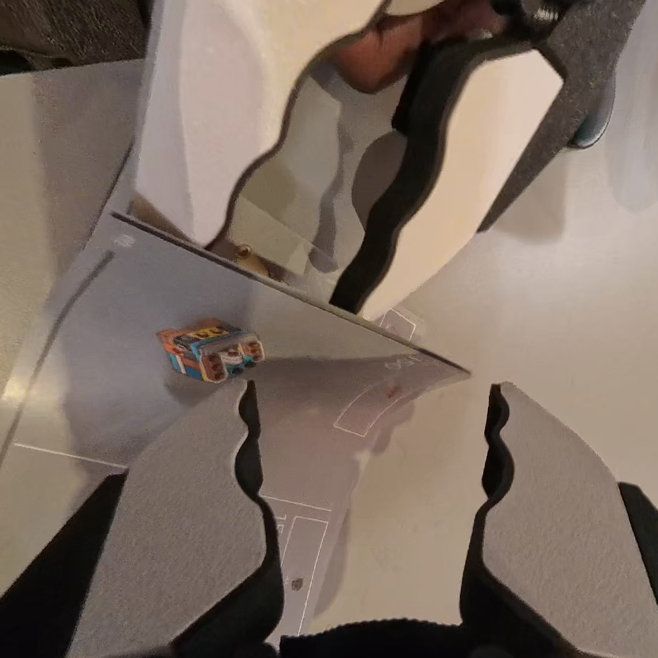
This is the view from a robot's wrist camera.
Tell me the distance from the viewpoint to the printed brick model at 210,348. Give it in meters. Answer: Somewhere near 0.150 m.
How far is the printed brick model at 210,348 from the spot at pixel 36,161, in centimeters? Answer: roughly 6.5 cm
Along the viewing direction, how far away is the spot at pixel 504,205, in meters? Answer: Somewhere near 0.132 m.
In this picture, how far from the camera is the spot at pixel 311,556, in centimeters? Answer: It's roughly 18.4 cm from the lens.
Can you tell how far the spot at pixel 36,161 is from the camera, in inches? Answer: Maybe 5.6 in.
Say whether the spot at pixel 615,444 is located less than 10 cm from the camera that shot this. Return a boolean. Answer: False
